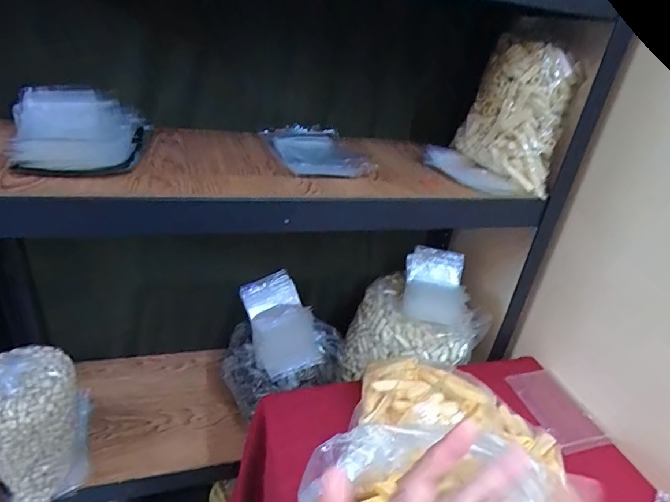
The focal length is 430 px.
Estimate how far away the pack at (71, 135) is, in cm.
58.1
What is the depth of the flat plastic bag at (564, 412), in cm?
69.2
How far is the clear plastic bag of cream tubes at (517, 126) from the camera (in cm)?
68.7
